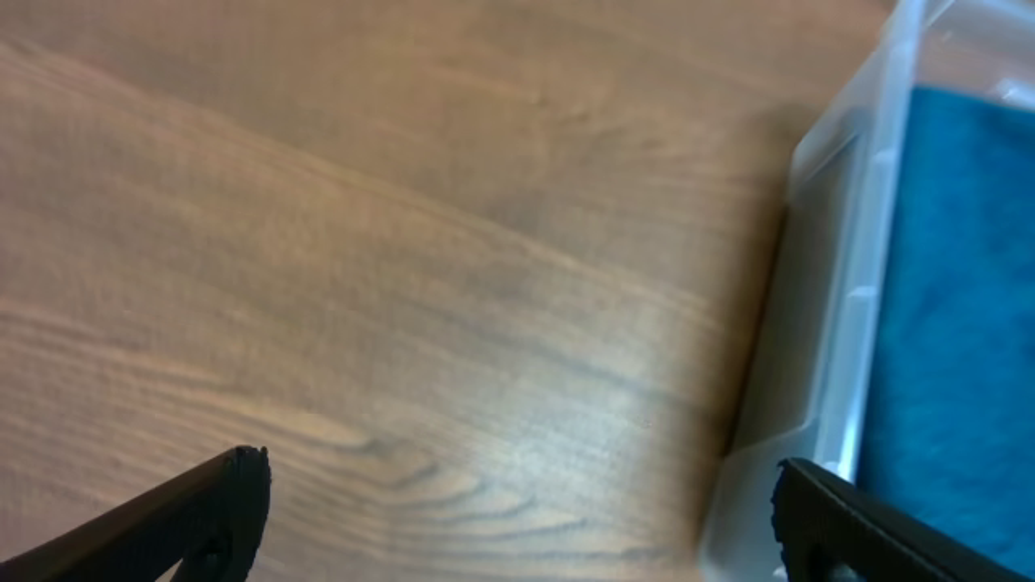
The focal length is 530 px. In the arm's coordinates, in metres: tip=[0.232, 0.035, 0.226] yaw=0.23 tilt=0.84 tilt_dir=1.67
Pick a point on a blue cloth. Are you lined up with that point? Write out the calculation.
Blue cloth: at (946, 461)
Where the gripper would land if lowered vertically: (462, 491)
Offset right in the image ~ 0.197 m
Offset up in the image ~ 0.011 m
Image right, in the arm's axes = (cos(yaw), sin(yaw)) = (cos(0.23), sin(0.23)) = (0.974, 0.228)
Image up, in the arm's axes = (-sin(yaw), cos(yaw)) = (-0.228, 0.974)
Move = offset right * image right + offset up * image up = 0.197 * (0.974, 0.228) + 0.011 * (-0.228, 0.974) = (0.189, 0.056) m
New position = tip + move = (0.232, 0.035) + (0.189, 0.056) = (0.421, 0.091) m
Distance to move = sqrt(0.189**2 + 0.056**2) = 0.197 m
Lined up (within 0.02 m)? 0.197 >= 0.02, so no
